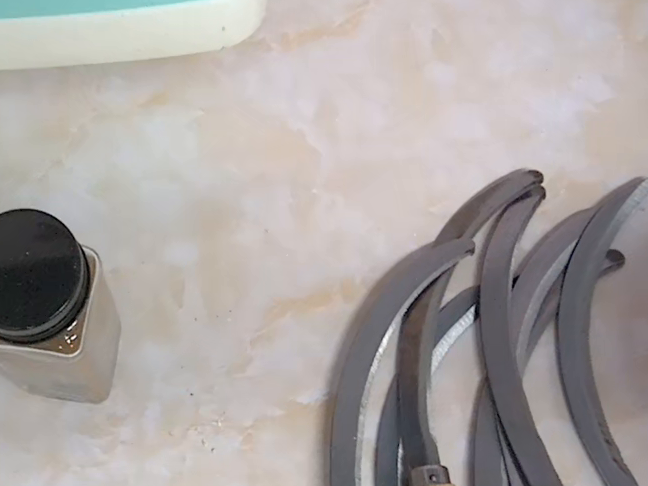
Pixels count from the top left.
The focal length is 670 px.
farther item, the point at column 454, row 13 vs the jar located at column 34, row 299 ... the point at column 454, row 13
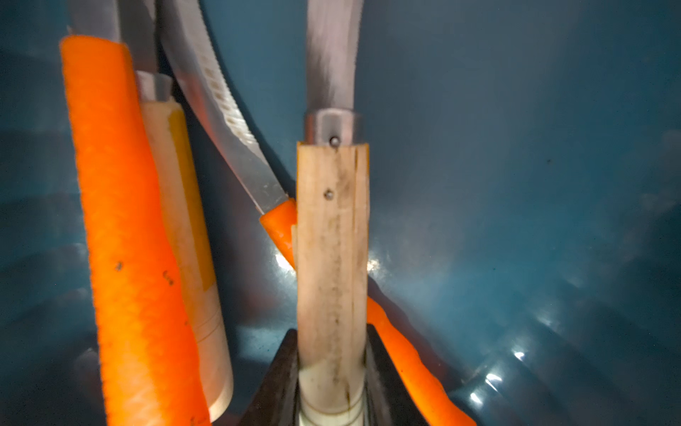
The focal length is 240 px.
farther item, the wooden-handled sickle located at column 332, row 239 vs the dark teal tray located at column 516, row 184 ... the dark teal tray
